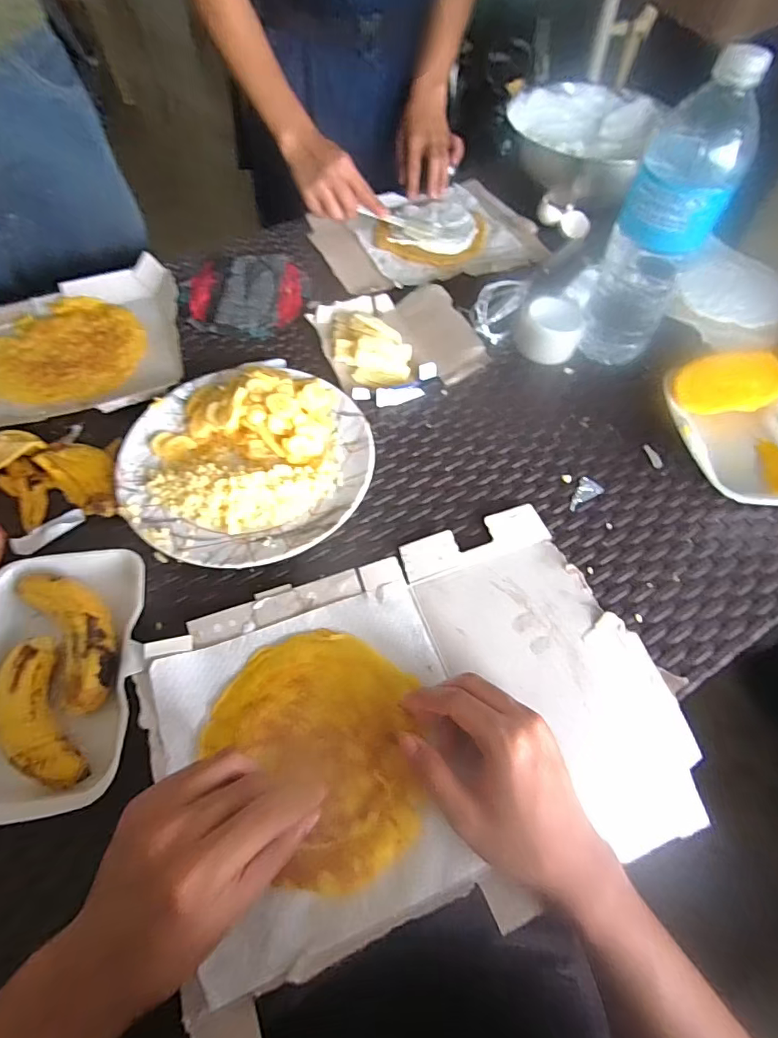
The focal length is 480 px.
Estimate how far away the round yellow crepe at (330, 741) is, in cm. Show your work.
Edges: (315, 630), (315, 894)
True span ~ 18.2 cm
Apparent span = 894 - 630 = 264 px
Depth = focal length * true span / apparent span = 480 * 18.2 / 264 = 33.1 cm
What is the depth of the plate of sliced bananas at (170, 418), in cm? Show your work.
Edges: (114, 464), (374, 464)
True span ~ 23.7 cm
Apparent span = 374 - 114 = 260 px
Depth = focal length * true span / apparent span = 480 * 23.7 / 260 = 43.8 cm
